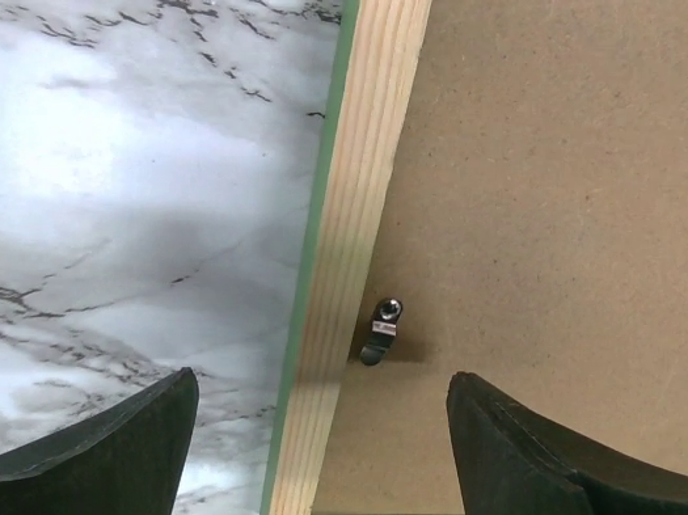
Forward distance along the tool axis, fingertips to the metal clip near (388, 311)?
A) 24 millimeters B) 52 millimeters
A
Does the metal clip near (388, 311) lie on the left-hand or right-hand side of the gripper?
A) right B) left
A
